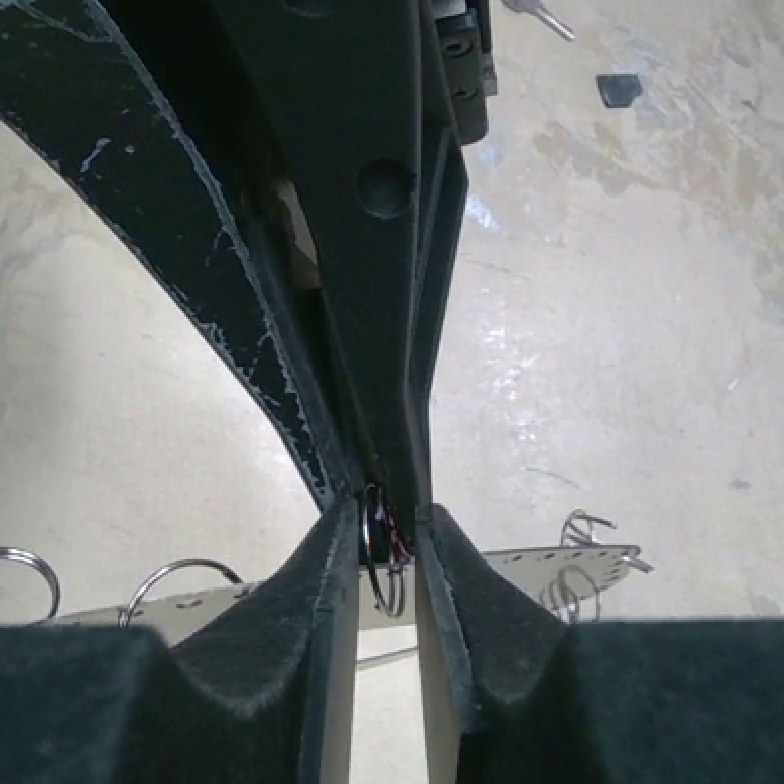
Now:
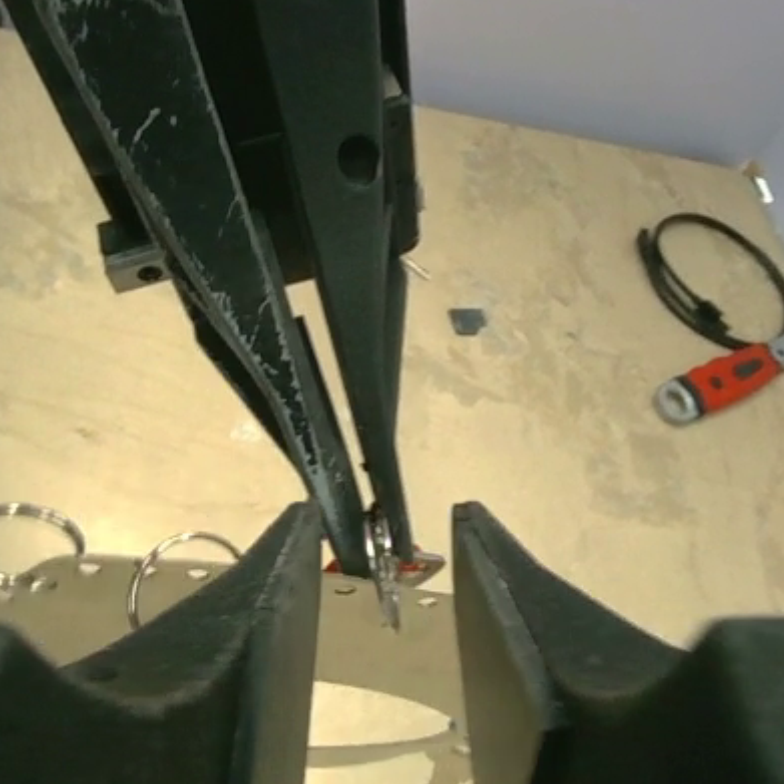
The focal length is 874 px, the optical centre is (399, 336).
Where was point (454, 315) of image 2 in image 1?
[602, 84]
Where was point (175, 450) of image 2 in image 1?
hidden
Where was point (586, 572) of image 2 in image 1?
[747, 391]
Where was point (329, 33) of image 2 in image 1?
moved
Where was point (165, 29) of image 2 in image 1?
moved
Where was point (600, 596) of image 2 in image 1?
[763, 419]
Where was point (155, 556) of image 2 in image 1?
hidden
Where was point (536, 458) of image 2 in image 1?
[695, 256]
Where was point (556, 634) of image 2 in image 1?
on the gripper
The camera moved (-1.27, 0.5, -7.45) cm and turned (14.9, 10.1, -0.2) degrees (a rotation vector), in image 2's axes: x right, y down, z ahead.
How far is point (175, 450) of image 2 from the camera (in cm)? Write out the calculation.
Match in image 1: hidden, so can't triangulate
Depth by eye ≈ 48.8 cm
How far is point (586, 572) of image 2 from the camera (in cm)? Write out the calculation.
Match in image 1: (747, 391)
Lens distortion: small
Without the rotation = (747, 391) rotated by (-14.9, -10.1, 0.2) degrees = (590, 620)
Shift in y = 620 − 572 = 48 px
Pixels from centre = 620 − 336 = 284 px
Depth = (focal length × move down − pixels from centre × move ahead) ÷ shift = (874 × 0.5 − 284 × (-7.45)) ÷ 48 = (437 − (-2115.8)) ÷ 48 = 2552.8 ÷ 48 = 53.2 cm
